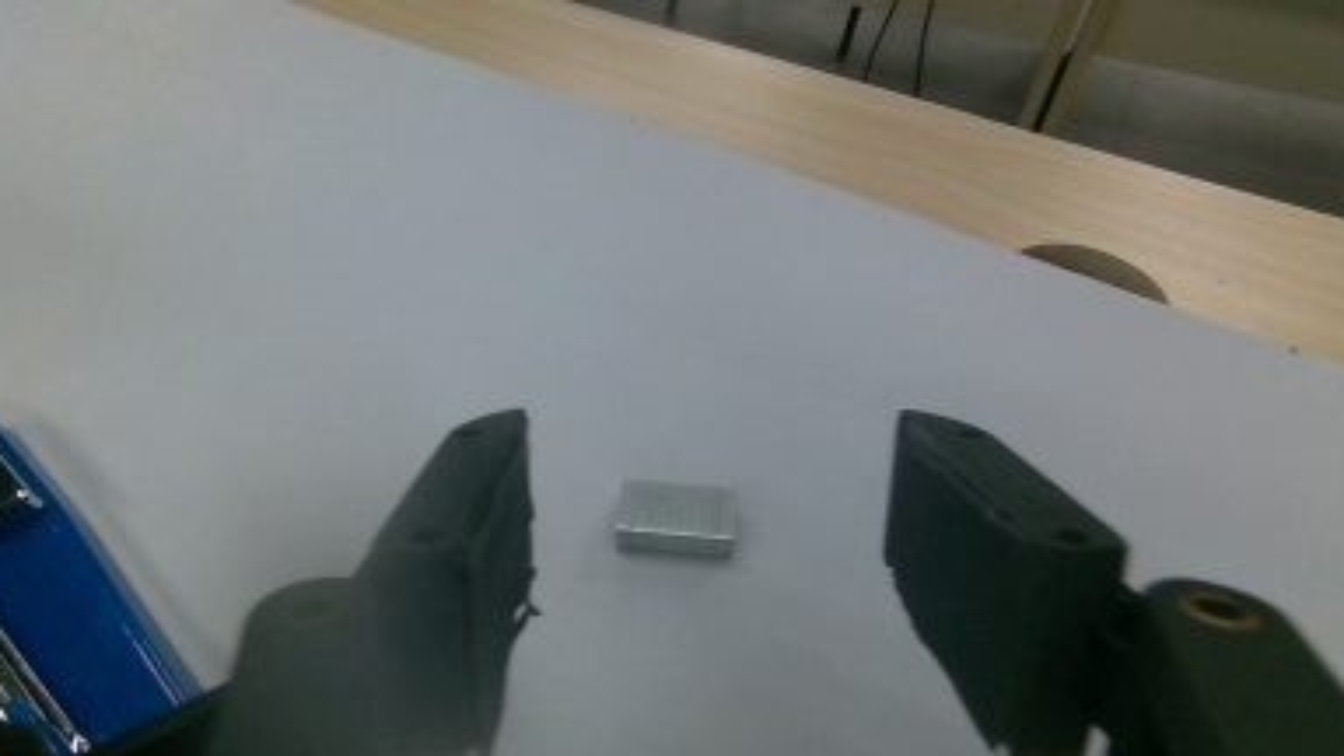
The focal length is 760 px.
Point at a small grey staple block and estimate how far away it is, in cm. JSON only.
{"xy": [677, 516], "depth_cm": 15.5}
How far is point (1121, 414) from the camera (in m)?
0.177
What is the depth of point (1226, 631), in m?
0.062
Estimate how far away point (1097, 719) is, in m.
0.068
